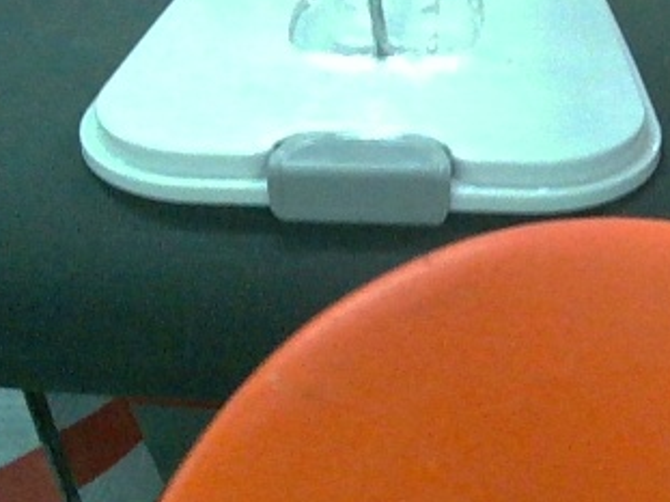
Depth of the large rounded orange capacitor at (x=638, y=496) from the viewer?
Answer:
About 6.4 cm.
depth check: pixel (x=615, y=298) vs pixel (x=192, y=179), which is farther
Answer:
Pixel (x=192, y=179).
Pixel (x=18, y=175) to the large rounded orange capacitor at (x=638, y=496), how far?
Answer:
About 33.5 cm.
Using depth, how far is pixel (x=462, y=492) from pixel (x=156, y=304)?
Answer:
About 26.5 cm.
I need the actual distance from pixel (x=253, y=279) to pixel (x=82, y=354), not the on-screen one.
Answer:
About 7.2 cm.
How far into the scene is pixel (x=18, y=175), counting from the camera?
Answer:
About 36.1 cm.
